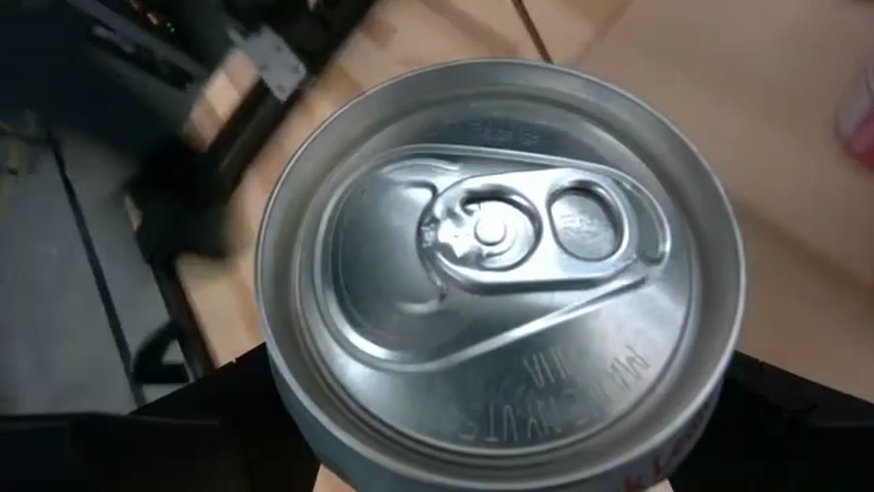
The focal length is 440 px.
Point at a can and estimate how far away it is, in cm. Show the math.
Position in the image: (499, 261)
Endpoints: (257, 275), (744, 275)
Apparent span = 744 - 257 = 487 px
Actual span ~ 7.0 cm
Distance = focal length * actual span / apparent span = 440 * 7.0 / 487 = 6.3 cm
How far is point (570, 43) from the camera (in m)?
0.419
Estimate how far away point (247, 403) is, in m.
0.062
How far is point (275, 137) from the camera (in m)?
0.610
